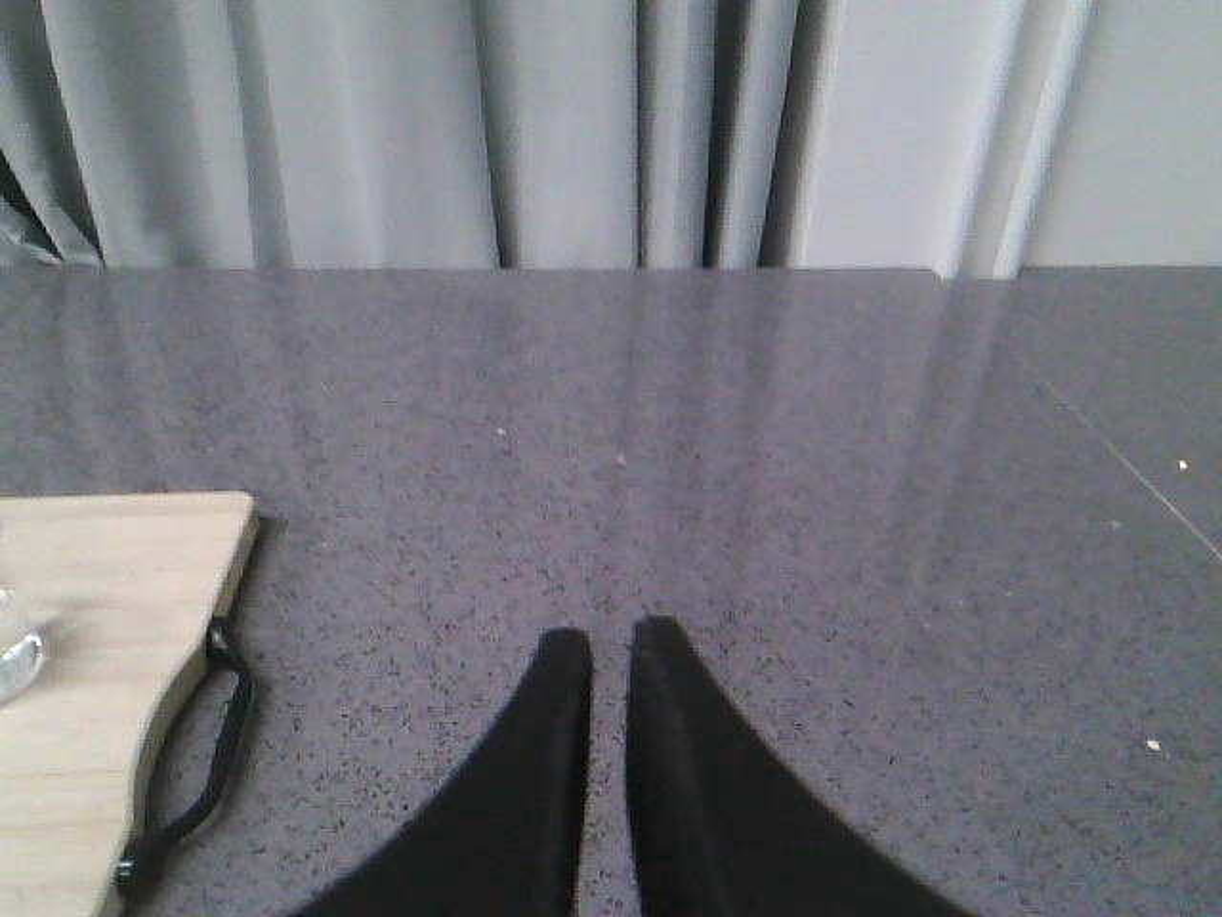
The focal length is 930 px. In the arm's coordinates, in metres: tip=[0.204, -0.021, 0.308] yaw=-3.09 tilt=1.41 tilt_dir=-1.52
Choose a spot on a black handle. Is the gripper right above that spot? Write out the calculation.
Black handle: at (146, 851)
Going straight down, the gripper lands at: (623, 692)
Error right in the image ≈ -0.146 m
Error up in the image ≈ 0.106 m (as if seen from straight overhead; perspective puts the point's pixel below the landing spot)
Image right, in the arm's axes = (cos(yaw), sin(yaw)) = (cos(-3.09), sin(-3.09)) = (-0.999, -0.052)
Image up, in the arm's axes = (-sin(yaw), cos(yaw)) = (0.052, -0.999)
Move = error right * image right + error up * image up = -0.146 * (-0.999, -0.052) + 0.106 * (0.052, -0.999) = (0.151, -0.098) m
Goal = tip + move = (0.204, -0.021) + (0.151, -0.098) = (0.355, -0.119) m
Distance to move = sqrt(0.151^2 + (-0.098)^2) = 0.180 m
Lined up (within 0.02 m)? 0.180 >= 0.02, so no
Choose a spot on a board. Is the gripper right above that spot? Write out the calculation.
Board: at (125, 577)
Going straight down, the gripper lands at: (623, 692)
Error right in the image ≈ -0.202 m
Error up in the image ≈ 0.226 m
Image right, in the arm's axes = (cos(yaw), sin(yaw)) = (cos(-3.09), sin(-3.09)) = (-0.999, -0.052)
Image up, in the arm's axes = (-sin(yaw), cos(yaw)) = (0.052, -0.999)
Move = error right * image right + error up * image up = -0.202 * (-0.999, -0.052) + 0.226 * (0.052, -0.999) = (0.214, -0.215) m
Goal = tip + move = (0.204, -0.021) + (0.214, -0.215) = (0.418, -0.236) m
Distance to move = sqrt(0.214^2 + (-0.215)^2) = 0.303 m
Lined up (within 0.02 m)? 0.303 >= 0.02, so no
